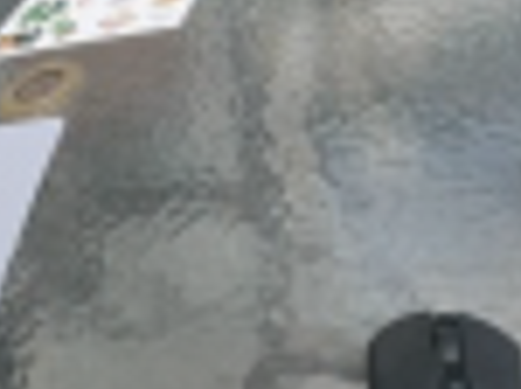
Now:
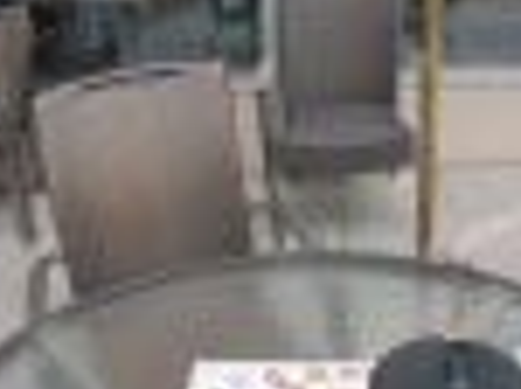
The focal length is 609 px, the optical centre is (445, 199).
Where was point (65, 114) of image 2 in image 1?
out of view
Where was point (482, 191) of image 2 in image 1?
out of view
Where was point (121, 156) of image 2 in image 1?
out of view
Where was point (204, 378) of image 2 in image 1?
out of view
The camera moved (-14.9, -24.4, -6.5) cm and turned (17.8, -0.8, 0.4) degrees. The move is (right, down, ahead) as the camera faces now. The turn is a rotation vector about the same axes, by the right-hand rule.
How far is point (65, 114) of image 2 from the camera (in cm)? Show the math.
Match in image 1: out of view, so can't triangulate
Estimated depth ≈ 119.9 cm
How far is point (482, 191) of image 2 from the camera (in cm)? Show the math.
Match in image 1: out of view, so can't triangulate
Estimated depth ≈ 287.8 cm
